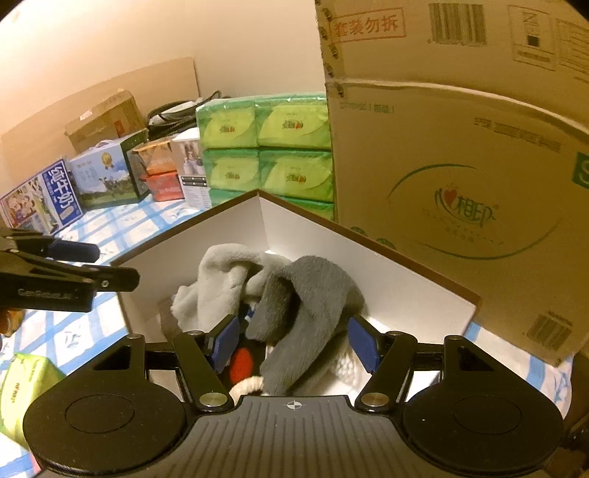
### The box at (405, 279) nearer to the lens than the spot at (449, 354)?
No

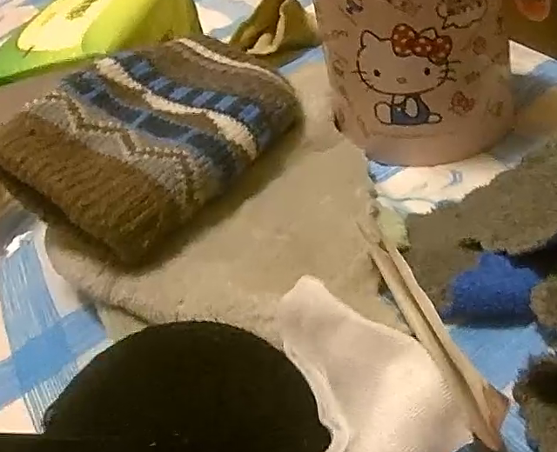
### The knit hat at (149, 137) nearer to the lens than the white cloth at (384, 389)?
No

